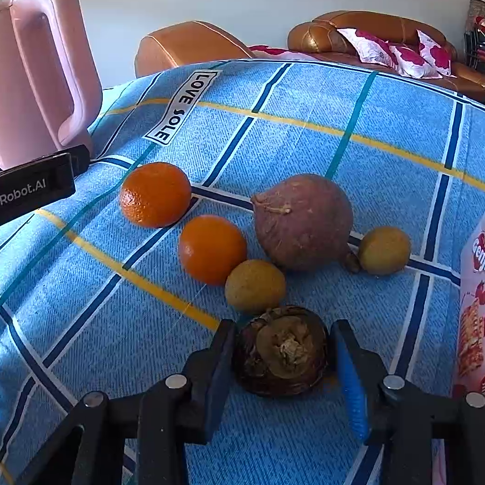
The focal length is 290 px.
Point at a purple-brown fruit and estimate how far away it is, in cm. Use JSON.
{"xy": [302, 218], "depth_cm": 11.6}
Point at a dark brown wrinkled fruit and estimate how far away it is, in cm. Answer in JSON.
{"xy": [279, 356], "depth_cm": 10.0}
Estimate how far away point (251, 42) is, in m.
1.757
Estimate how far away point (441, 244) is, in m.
0.159
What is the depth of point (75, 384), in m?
0.103
